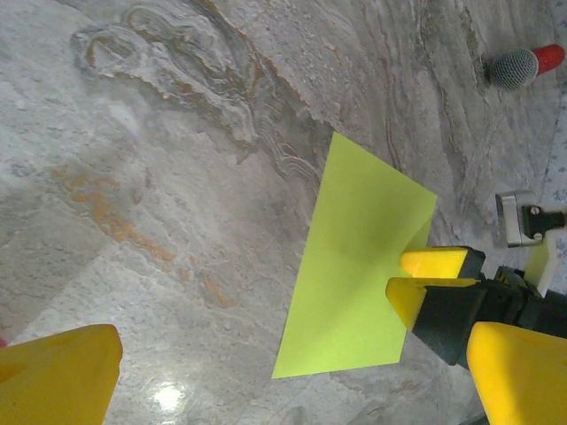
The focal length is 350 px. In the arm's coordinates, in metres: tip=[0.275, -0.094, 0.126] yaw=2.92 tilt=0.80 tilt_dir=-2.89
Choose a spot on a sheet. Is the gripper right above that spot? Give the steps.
Sheet: at (359, 266)
Going straight down, the gripper lands at: (140, 263)
Error right in the picture ≈ 0.189 m
Error up in the picture ≈ -0.036 m
Picture right, in the arm's axes = (cos(yaw), sin(yaw)) = (cos(2.92), sin(2.92)) = (-0.976, 0.220)
Picture up, in the arm's axes = (-sin(yaw), cos(yaw)) = (-0.220, -0.976)
Move = error right * picture right + error up * picture up = 0.189 * (-0.976, 0.220) + (-0.036) * (-0.220, -0.976) = (-0.177, 0.077) m
Goal = tip + move = (0.275, -0.094) + (-0.177, 0.077) = (0.098, -0.017) m
Distance to move = sqrt((-0.177)^2 + 0.077^2) = 0.193 m
Lined up (within 0.02 m)? 0.193 >= 0.02, so no
